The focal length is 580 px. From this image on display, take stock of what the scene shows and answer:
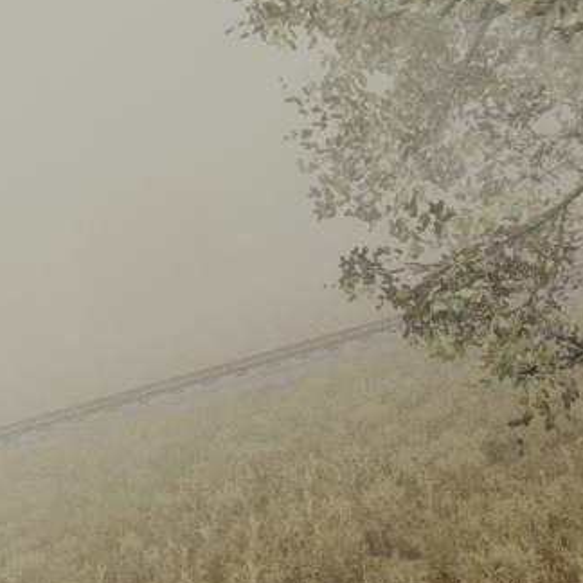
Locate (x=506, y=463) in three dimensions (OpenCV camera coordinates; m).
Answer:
(3.24, 2.60, 10.31)

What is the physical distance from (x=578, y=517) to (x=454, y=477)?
1905 millimetres

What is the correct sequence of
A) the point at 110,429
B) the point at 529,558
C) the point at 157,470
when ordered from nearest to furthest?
1. the point at 529,558
2. the point at 157,470
3. the point at 110,429

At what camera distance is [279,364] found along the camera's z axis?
19.5 meters

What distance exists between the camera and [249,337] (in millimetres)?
29456

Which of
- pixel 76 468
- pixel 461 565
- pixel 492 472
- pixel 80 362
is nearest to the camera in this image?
pixel 461 565

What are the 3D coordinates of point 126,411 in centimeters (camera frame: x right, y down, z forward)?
(-526, 369, 1818)

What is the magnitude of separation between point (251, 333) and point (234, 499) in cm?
2382

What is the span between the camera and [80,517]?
10.5m

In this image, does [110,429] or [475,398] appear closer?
[475,398]

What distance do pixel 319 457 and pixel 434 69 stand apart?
7.91 m

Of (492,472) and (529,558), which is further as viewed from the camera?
(492,472)

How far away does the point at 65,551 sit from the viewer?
32.8 feet

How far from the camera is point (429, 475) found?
31.4 feet

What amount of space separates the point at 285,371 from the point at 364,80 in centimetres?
1057

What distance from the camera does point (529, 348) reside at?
24.2 feet

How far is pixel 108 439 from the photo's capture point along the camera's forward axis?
15767mm

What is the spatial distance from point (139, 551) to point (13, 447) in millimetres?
10575

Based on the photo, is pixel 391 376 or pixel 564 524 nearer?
pixel 564 524

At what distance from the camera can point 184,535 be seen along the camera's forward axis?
890 cm

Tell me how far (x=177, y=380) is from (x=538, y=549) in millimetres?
15301
